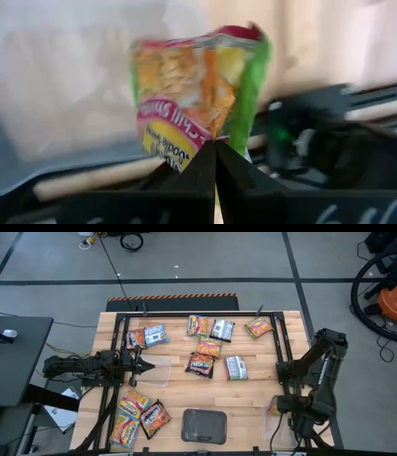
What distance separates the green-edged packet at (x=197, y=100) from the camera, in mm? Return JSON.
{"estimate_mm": 117}
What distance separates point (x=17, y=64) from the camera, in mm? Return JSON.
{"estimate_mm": 195}
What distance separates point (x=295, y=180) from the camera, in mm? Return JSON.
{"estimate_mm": 275}
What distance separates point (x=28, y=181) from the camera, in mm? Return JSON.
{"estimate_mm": 227}
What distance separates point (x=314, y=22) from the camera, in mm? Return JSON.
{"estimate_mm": 252}
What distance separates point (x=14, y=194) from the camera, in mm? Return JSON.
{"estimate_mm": 219}
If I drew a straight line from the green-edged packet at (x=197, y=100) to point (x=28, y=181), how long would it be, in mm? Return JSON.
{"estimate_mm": 237}
